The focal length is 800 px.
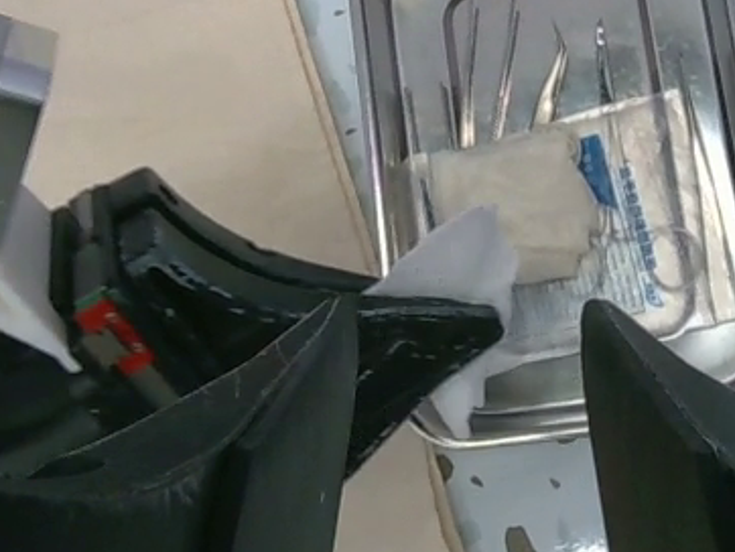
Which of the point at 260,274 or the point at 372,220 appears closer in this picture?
the point at 260,274

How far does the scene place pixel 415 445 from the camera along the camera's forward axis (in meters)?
0.362

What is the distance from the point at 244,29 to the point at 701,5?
0.219 m

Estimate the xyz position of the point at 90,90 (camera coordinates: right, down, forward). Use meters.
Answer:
(-0.140, -0.095, 0.421)

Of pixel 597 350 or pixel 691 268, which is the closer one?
pixel 597 350

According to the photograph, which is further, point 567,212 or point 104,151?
point 104,151

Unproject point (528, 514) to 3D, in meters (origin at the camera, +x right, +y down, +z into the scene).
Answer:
(0.071, 0.104, 0.348)

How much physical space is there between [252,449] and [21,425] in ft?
0.472

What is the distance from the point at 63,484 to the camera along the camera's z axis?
0.070m

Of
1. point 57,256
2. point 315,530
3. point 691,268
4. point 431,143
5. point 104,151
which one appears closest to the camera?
point 315,530

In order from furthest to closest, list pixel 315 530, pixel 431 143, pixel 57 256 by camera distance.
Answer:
pixel 431 143, pixel 57 256, pixel 315 530

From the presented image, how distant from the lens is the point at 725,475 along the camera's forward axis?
0.067 m

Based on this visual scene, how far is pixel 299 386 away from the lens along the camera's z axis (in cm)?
10.4

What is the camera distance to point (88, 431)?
0.206m

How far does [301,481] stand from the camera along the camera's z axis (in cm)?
10.6

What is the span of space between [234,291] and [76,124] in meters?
0.257

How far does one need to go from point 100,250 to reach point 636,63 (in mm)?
249

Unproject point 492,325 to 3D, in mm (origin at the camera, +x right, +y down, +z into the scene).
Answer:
(41, 16, 258)

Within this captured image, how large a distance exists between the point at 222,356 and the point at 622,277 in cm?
19.6

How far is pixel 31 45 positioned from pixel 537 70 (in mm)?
242

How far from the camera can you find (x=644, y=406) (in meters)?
0.093

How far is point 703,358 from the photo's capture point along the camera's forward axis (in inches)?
12.95

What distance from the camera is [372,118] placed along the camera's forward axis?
0.346 meters
